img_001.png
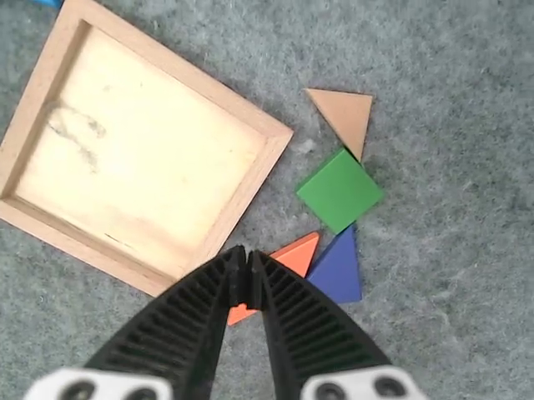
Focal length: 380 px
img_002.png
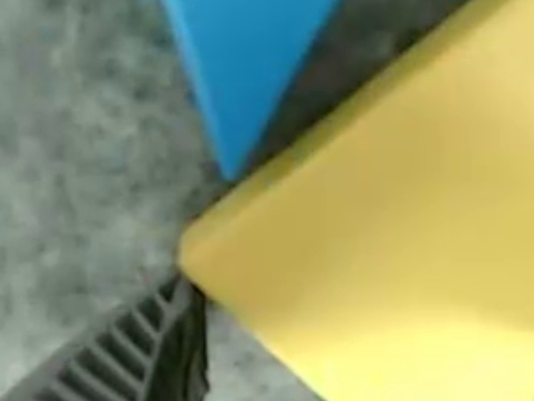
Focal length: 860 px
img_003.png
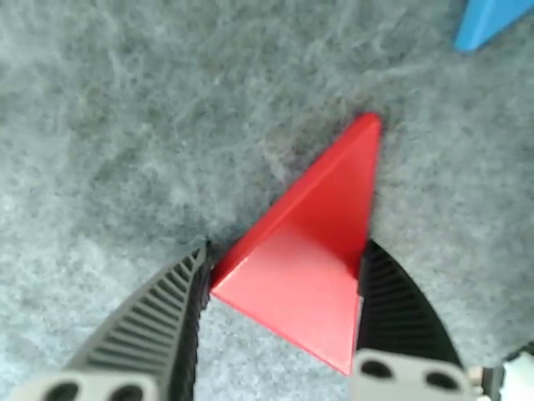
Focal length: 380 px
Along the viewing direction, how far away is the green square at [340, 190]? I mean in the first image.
21.5 cm.
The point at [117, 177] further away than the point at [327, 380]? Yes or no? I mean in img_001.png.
Yes.
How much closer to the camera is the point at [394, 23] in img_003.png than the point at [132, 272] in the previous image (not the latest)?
2.1 cm.
